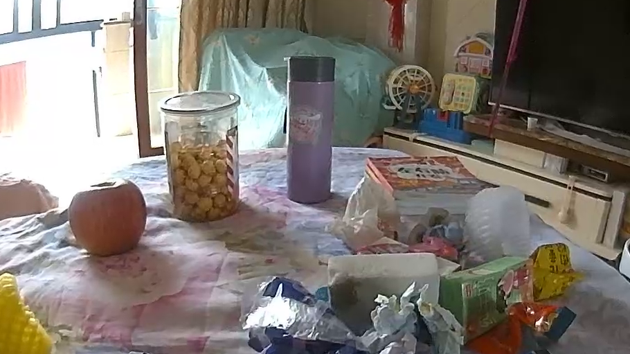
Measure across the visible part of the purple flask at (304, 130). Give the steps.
True span ≈ 6.3 cm
Endpoints: (286, 130), (332, 130)
Span in the image = 332 - 286 = 46 px
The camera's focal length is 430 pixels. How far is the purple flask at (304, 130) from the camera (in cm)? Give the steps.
Distance from the camera = focal length * true span / span in the image = 430 * 6.3 / 46 = 58.9 cm
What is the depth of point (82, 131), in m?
2.802
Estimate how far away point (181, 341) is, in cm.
33.3
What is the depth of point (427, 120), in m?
1.892
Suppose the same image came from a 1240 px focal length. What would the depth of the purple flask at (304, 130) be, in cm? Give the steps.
Distance from the camera = focal length * true span / span in the image = 1240 * 6.3 / 46 = 169.8 cm
